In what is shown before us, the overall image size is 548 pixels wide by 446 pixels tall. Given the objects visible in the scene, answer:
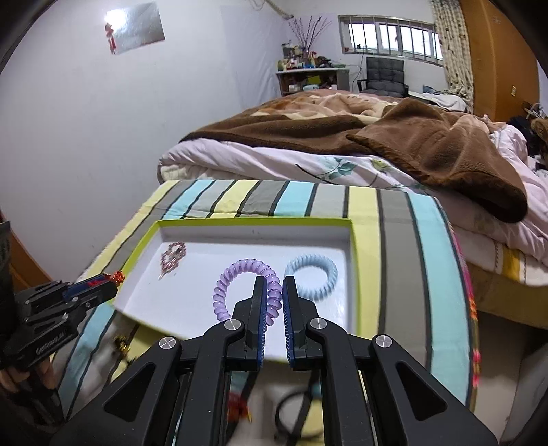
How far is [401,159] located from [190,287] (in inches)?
19.45

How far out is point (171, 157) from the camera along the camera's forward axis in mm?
669

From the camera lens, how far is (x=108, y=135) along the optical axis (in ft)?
2.819

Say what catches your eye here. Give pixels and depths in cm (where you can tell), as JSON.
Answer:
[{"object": "lime-green box", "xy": [355, 274], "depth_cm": 18.6}, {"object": "purple coil band", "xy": [240, 280]}, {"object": "pale blue coil band", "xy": [313, 269]}]

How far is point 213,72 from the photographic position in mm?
1297

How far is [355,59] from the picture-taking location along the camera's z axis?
1679 mm

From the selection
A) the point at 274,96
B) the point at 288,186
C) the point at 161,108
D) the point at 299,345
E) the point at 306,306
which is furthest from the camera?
the point at 274,96

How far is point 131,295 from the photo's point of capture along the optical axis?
23.0cm

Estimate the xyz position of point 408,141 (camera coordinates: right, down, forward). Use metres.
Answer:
(0.365, -0.237, 0.441)

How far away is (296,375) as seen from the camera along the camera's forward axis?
0.147m

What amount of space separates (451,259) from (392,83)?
2.325m

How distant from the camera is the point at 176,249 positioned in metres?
0.277

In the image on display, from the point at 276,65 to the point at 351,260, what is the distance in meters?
2.509

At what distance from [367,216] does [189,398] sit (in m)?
0.282

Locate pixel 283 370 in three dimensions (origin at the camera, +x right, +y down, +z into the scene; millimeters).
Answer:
(9, 120, 152)

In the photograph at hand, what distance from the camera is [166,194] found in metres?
0.410

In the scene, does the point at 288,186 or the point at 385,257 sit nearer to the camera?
the point at 385,257

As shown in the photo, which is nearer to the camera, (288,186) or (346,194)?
(346,194)
